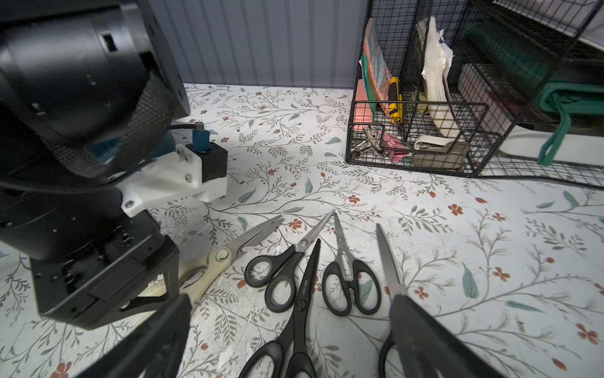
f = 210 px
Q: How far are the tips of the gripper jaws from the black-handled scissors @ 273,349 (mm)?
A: The fingertips are 137 millimetres from the black-handled scissors @ 273,349.
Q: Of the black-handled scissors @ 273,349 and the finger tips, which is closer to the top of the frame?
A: The finger tips are nearer the top of the frame than the black-handled scissors @ 273,349.
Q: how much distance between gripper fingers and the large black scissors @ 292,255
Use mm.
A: It's 166 millimetres.
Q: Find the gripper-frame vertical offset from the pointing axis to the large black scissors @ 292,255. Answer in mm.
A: The up/down move of the end effector in its own frame that lines it up with the large black scissors @ 292,255 is 99 millimetres down.
